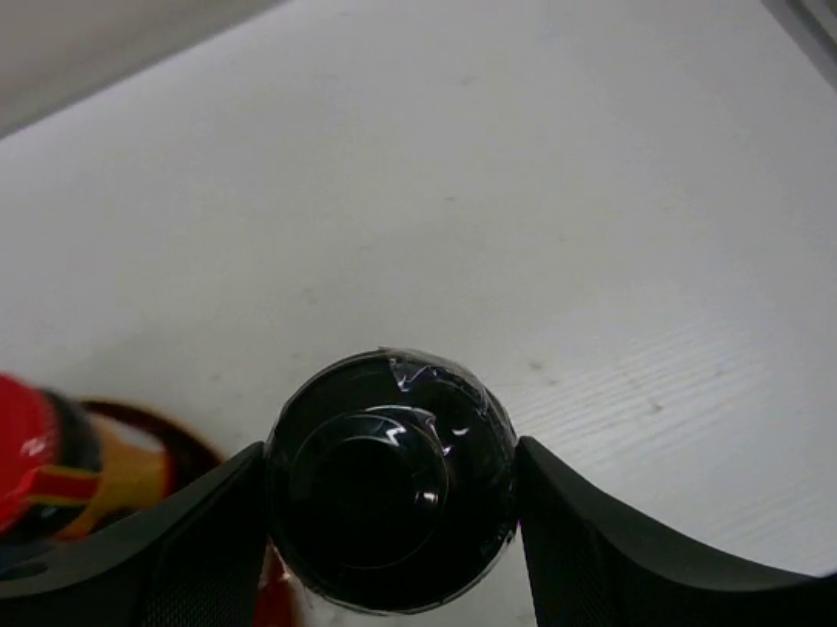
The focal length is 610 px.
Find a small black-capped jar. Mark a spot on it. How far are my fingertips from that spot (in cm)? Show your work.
Where the fingertips would meet: pixel (394, 454), depth: about 14.9 cm
Small black-capped jar: pixel (392, 507), depth: about 11.9 cm
Forward = object depth - fingertip depth = 11.9 - 14.9 = -3.0 cm
Right of the fingertips: about 0.1 cm
Down from the fingertips: about 0.7 cm
Straight-line distance = sqrt(forward^2 + right^2 + down^2) = sqrt((-3.0)^2 + 0.1^2 + 0.7^2) = 3.1 cm
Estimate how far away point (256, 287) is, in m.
0.387
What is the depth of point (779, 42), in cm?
36.8
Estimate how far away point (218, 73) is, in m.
0.448
